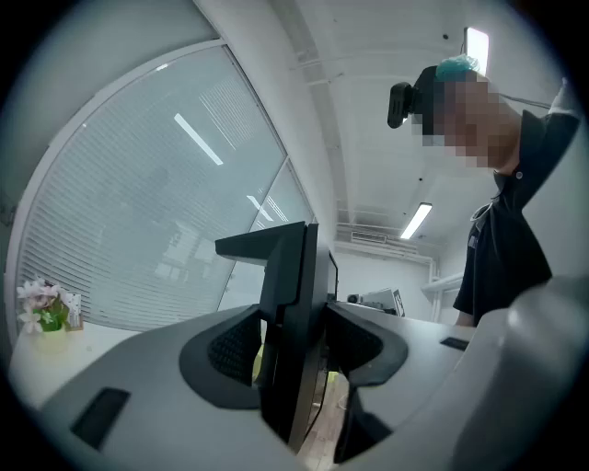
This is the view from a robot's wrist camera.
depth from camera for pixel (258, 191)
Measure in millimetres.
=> I'd say 1020 mm.
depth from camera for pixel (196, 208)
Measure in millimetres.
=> I'd say 639 mm.
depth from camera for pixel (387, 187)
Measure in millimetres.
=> I'd say 2263 mm.
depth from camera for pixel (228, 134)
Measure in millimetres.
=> I'd say 699 mm.
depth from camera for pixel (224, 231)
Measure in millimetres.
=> I'd say 815 mm.
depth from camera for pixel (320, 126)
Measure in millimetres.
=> I'd say 1813 mm.
